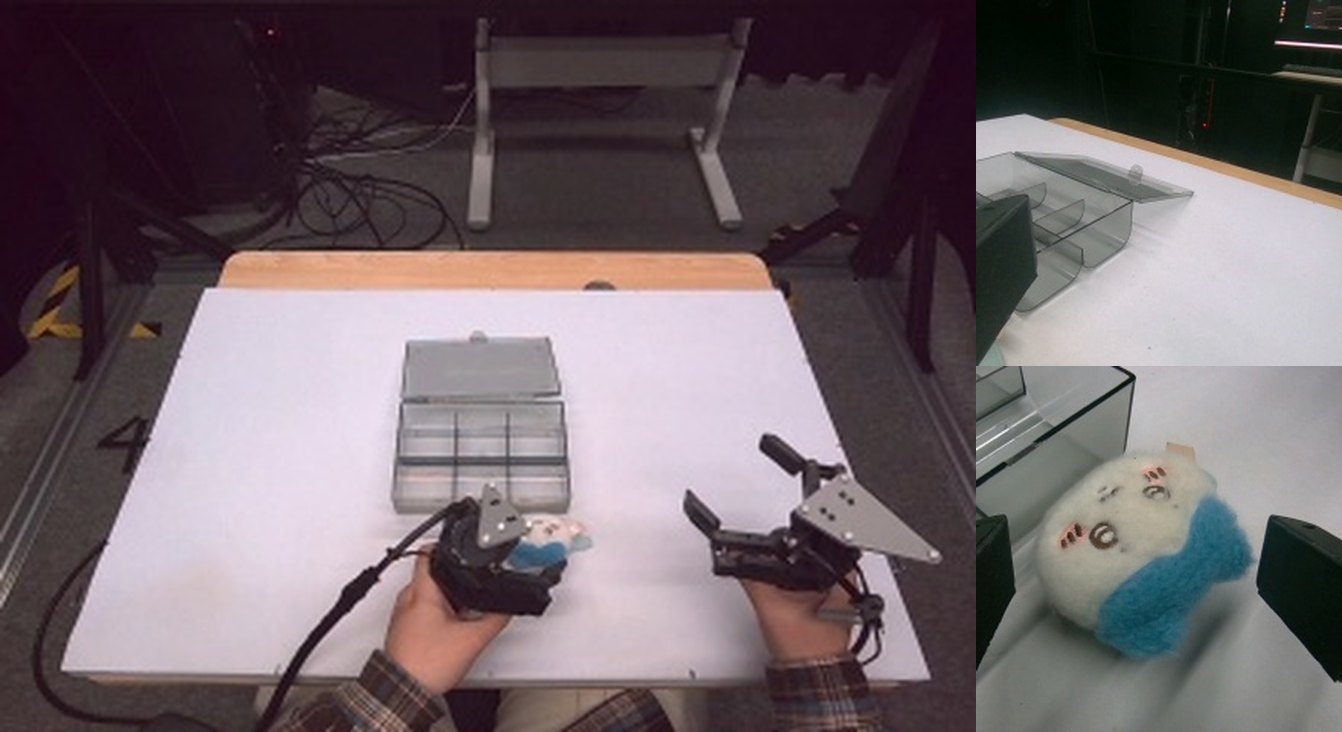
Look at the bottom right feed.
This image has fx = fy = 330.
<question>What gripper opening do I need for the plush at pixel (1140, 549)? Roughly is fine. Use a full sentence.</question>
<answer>The plush at pixel (1140, 549) has a width of 6 cm.</answer>
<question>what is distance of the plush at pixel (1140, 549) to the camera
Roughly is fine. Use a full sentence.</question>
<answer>From the lens, the plush at pixel (1140, 549) is about 9 cm away.</answer>
